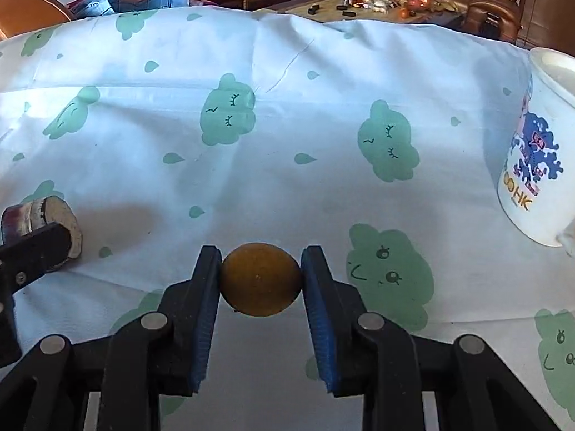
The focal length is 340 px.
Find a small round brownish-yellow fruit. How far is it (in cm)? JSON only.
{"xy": [261, 280], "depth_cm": 10.5}
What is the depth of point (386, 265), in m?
0.157
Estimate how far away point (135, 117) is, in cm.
25.7
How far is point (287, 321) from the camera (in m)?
0.138
